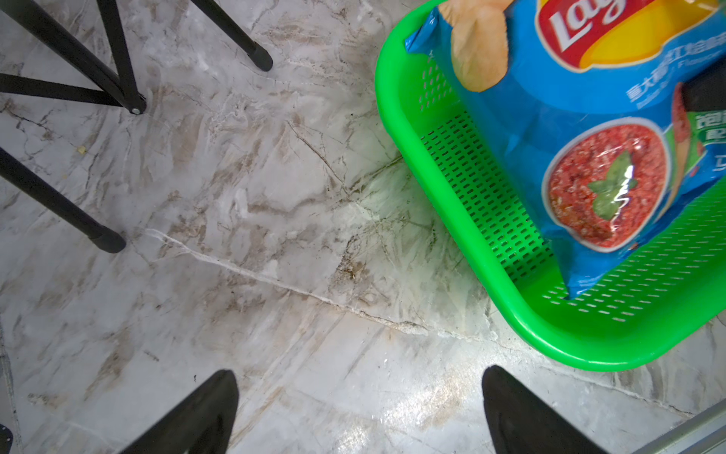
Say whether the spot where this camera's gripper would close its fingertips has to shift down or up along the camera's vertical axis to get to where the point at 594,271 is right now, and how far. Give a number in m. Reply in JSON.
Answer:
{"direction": "up", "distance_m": 0.029}

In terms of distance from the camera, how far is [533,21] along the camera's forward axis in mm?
143

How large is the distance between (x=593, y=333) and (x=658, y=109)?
0.395 feet

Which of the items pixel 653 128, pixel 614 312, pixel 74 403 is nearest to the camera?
pixel 653 128

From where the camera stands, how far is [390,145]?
0.272 metres

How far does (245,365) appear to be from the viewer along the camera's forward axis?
23.5 cm

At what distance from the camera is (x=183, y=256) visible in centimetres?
25.0

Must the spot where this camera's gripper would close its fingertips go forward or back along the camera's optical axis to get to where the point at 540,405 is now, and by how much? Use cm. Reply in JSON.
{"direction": "back", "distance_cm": 2.4}

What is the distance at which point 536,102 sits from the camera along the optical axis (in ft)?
0.484

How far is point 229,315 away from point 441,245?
0.215 m

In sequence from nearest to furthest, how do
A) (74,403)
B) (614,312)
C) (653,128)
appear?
(653,128) → (614,312) → (74,403)

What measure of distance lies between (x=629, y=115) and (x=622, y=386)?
0.241m

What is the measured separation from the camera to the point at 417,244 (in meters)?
0.256

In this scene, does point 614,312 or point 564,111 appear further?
point 614,312

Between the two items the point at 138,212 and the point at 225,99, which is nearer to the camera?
the point at 138,212

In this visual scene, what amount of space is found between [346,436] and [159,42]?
43.5 centimetres

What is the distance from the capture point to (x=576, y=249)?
0.520 ft

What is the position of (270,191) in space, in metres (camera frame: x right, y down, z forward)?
(-0.091, -0.041, 0.262)

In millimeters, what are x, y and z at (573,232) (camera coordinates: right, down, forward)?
(132, -1, 156)

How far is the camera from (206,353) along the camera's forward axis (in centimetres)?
23.6

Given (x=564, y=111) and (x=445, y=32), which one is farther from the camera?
(x=445, y=32)

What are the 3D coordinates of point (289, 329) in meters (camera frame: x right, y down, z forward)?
(-0.066, 0.084, 0.241)

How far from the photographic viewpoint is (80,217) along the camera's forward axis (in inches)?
8.22

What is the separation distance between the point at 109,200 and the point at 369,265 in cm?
27.1

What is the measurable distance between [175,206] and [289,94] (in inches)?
6.40

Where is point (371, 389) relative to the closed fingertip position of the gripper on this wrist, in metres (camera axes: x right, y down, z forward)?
(0.011, 0.083, 0.138)

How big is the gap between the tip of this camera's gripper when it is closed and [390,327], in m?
0.154
